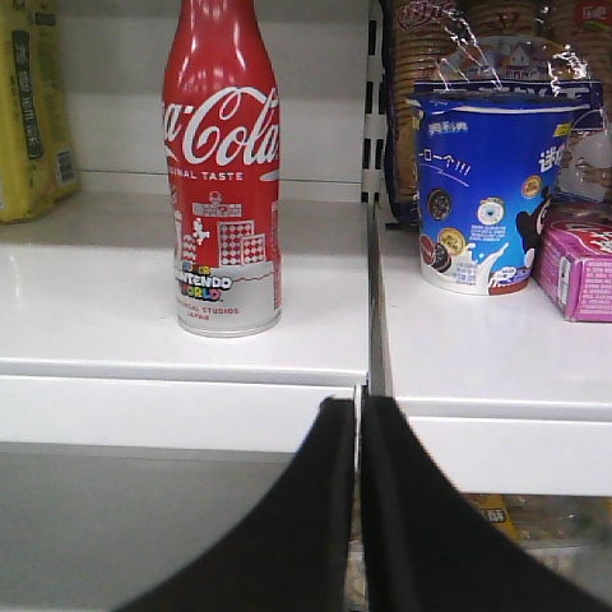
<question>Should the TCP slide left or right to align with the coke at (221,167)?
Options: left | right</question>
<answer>left</answer>
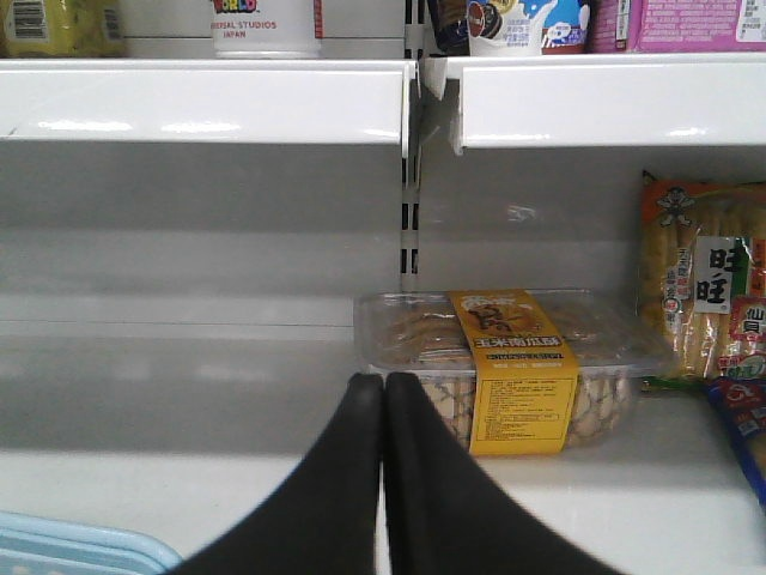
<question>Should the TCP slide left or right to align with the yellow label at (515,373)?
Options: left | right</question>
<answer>right</answer>
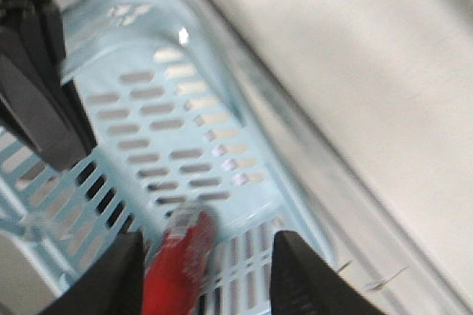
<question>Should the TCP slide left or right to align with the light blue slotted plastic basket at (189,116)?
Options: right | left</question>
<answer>left</answer>
